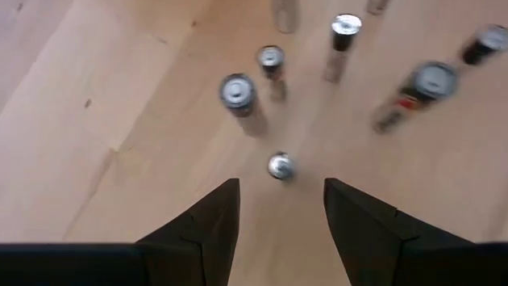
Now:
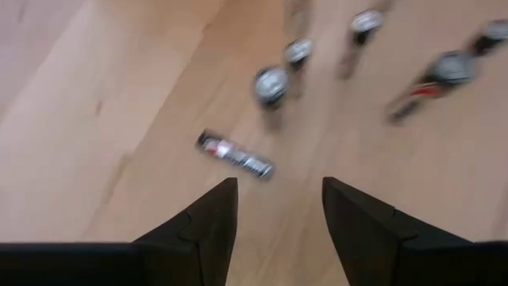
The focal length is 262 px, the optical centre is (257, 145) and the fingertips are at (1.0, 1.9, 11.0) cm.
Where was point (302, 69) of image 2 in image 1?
[281, 71]
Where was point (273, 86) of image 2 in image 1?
[238, 95]
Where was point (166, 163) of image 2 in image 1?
[151, 160]
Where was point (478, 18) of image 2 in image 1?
[478, 19]
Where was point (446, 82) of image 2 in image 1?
[426, 96]
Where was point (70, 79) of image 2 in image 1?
[61, 76]
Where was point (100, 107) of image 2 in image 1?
[88, 104]
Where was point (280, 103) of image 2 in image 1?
[250, 109]
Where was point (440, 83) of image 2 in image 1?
[420, 96]
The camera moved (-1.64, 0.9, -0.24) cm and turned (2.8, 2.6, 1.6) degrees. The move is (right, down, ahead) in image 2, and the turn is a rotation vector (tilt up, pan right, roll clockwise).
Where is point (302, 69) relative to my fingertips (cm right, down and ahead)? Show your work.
In image 1: (281, 71)
Lens distortion: small
Corrected for the turn = (281, 71) rotated by (-2.8, -2.6, -1.6) degrees = (267, 84)
Parallax in x = 267 - 302 = -35 px
Pixels from centre = 267 - 257 = 10 px
Depth = (focal length × move right - pixels from centre × move ahead) / parallax = (262 × (-1.64) - 10 × (-0.24)) / (-35) = (-429.68 - (-2.4)) / (-35) = -427.28 / (-35) = 12.2 cm
Right of the camera = (x - centre x) × depth / focal length = (302 - 257) × 12.2 / 262 = 2.1 cm
Down from the camera = (y - centre y) × depth / focal length = (69 - 145) × 12.2 / 262 = -3.5 cm
Offset = (right, down, depth) - fingertips = (2.1, -3.5, 12.2) - (1.0, 1.9, 11.0) = (1.1, -5.4, 1.2) cm
Would the fingertips close on that exact spot? no
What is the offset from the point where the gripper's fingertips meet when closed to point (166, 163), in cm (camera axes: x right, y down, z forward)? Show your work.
In image 1: (151, 160)
Lens distortion: small
Corrected for the turn = (151, 160) rotated by (-2.8, -2.6, -1.6) degrees = (137, 177)
Parallax in x = 137 - 166 = -29 px
Pixels from centre = 137 - 257 = -120 px
Depth = (focal length × move right - pixels from centre × move ahead) / parallax = (262 × (-1.64) - (-120) × (-0.24)) / (-29) = (-429.68 - 28.8) / (-29) = -458.48 / (-29) = 15.8 cm
Right of the camera = (x - centre x) × depth / focal length = (166 - 257) × 15.8 / 262 = -5.5 cm
Down from the camera = (y - centre y) × depth / focal length = (163 - 145) × 15.8 / 262 = 1.1 cm
Offset = (right, down, depth) - fingertips = (-5.5, 1.1, 15.8) - (1.0, 1.9, 11.0) = (-6.5, -0.8, 4.8) cm
Would the fingertips close on that exact spot? no
